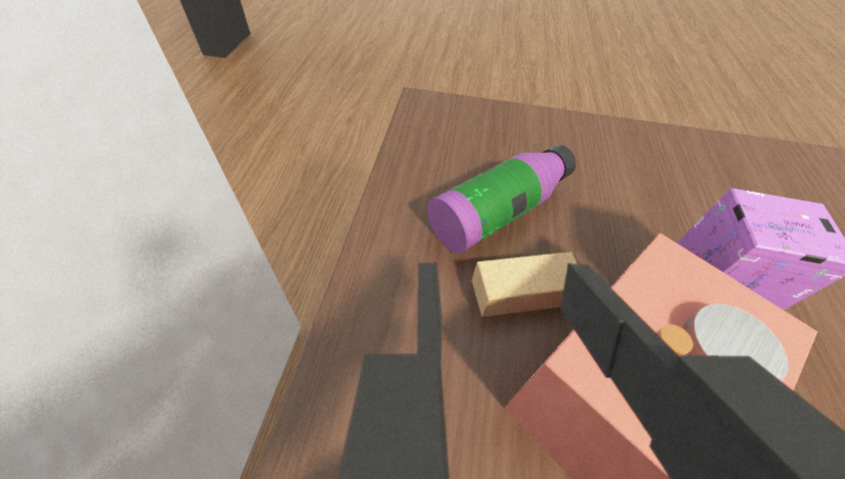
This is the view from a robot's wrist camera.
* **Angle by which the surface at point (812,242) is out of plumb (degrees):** 90
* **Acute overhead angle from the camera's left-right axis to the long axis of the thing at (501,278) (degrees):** 9
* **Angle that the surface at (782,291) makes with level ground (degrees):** 90
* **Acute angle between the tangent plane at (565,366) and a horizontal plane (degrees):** 0
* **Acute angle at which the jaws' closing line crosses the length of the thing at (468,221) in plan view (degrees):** 37
